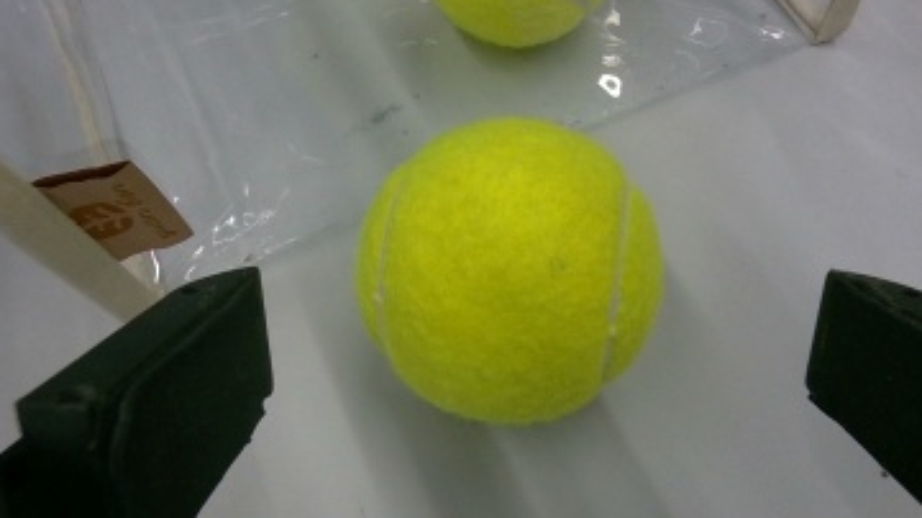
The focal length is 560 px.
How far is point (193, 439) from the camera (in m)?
0.07
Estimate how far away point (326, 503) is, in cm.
13.7
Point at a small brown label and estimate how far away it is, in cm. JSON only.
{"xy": [108, 196], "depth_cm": 11.4}
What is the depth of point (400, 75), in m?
0.19
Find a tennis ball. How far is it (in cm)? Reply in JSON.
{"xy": [508, 265], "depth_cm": 9.4}
